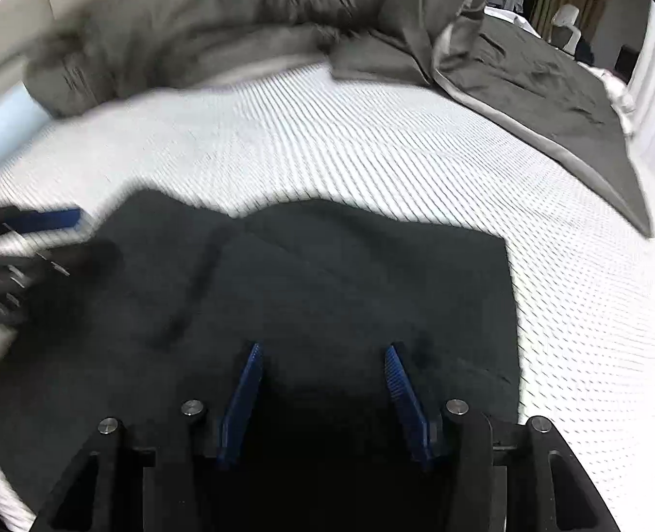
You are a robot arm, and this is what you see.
Operator: how far away is point (159, 112) from the camera in this shot
Round it.
Robot: It's about 36 cm away.
Operator: Quick one: depth of point (195, 90)? Round it.
Robot: The camera is 43 cm from point (195, 90).
Operator: What is the depth value of point (301, 131)? Round it.
Robot: I'd say 31 cm.
Operator: What distance is point (440, 98) from the camera at? Round it.
Robot: It's roughly 42 cm from the lens.
Operator: whether point (289, 335) is farther from the viewer than point (294, 438)
True or false?
Robot: True.
